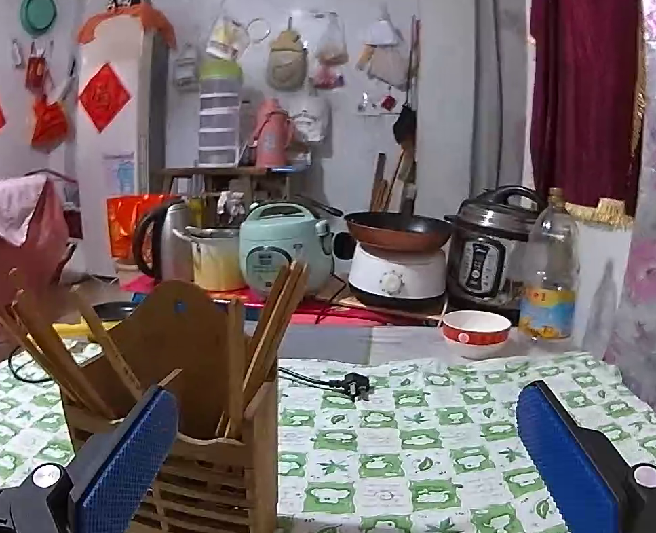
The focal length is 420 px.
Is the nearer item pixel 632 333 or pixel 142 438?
pixel 142 438

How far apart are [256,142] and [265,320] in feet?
6.672

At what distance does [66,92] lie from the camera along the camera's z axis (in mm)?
2419

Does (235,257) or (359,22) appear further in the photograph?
(359,22)

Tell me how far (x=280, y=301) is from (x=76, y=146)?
119.18 inches

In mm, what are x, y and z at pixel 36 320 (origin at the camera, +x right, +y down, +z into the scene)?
(-176, 32, 206)

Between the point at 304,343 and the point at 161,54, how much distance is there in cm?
239.0

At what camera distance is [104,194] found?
2.356 m

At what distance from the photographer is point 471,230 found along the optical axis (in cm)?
88.9

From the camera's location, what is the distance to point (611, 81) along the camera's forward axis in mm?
532

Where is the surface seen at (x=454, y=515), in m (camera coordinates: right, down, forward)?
(0.104, 0.210, 0.295)

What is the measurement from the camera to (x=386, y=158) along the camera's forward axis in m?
2.416

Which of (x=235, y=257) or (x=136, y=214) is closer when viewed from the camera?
(x=235, y=257)

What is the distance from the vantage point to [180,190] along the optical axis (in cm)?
242.8

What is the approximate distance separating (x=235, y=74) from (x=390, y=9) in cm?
100.7

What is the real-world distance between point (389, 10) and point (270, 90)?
88.0 centimetres

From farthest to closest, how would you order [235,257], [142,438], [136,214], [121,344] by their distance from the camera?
[136,214]
[235,257]
[121,344]
[142,438]

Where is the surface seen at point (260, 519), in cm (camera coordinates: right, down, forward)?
(-4.7, 16.6, 23.7)

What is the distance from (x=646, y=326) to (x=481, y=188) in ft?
5.876

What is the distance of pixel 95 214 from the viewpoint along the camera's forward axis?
2411 mm

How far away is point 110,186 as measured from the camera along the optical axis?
233.1 centimetres

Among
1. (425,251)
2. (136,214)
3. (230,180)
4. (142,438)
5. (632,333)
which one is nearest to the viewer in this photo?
(142,438)

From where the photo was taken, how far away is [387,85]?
229.1 centimetres
